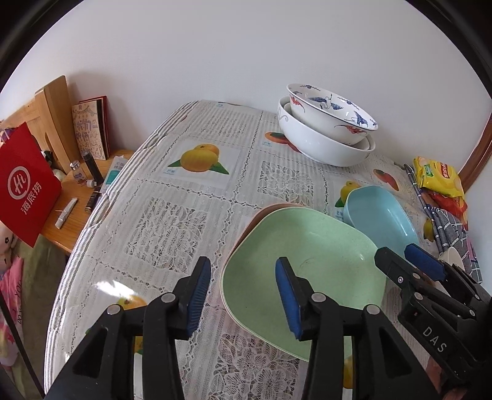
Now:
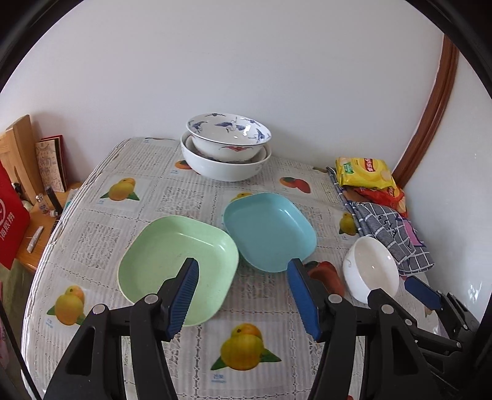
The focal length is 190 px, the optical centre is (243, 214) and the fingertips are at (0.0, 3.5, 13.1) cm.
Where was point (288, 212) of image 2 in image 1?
[395, 212]
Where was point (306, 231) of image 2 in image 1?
[409, 236]
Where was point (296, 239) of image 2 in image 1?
[401, 244]
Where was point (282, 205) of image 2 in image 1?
[390, 203]
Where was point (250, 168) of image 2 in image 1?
[362, 155]
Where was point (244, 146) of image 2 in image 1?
[362, 129]
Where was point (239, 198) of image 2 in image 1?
[352, 187]
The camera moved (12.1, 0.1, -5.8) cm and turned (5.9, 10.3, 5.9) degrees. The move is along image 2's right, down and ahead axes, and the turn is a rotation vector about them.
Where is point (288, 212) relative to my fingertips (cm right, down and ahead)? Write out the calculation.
Same point in image 1: (395, 212)
Lens distortion: too large to triangulate
Estimated depth ≈ 34.5 cm
Right of the camera ≈ 8.4 cm
Down from the camera ≈ -0.4 cm
Offset = (right, down, depth) - fingertips = (8.4, -0.4, 34.5) - (0.0, 3.5, 13.1) = (8.4, -3.9, 21.4) cm
Would the fingertips close on that exact spot? no
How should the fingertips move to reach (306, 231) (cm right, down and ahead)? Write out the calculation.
Same point in image 1: (409, 236)
Lens distortion: too large to triangulate
Estimated depth ≈ 31.7 cm
Right of the camera ≈ 11.0 cm
Down from the camera ≈ 2.9 cm
Offset = (right, down, depth) - fingertips = (11.0, 2.9, 31.7) - (0.0, 3.5, 13.1) = (11.0, -0.6, 18.6) cm
Would the fingertips close on that exact spot? no
